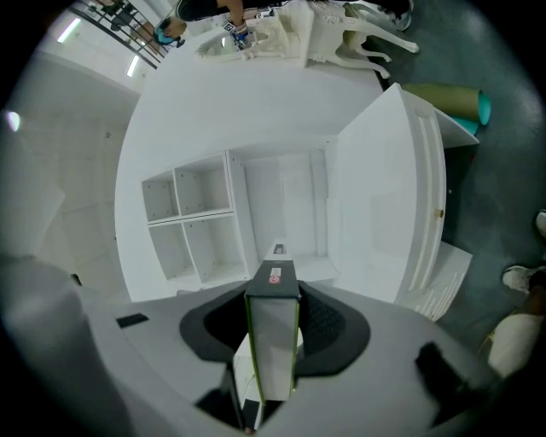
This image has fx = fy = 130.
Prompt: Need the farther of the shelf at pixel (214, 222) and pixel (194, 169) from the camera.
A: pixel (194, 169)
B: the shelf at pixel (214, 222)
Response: B

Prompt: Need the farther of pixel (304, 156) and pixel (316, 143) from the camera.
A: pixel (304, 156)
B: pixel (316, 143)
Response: A

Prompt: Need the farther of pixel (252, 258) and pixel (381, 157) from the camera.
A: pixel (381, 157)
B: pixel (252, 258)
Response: B

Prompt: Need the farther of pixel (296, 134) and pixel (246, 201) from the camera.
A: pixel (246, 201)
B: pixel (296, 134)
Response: A

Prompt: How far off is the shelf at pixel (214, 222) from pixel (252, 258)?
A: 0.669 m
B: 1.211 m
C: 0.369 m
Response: C

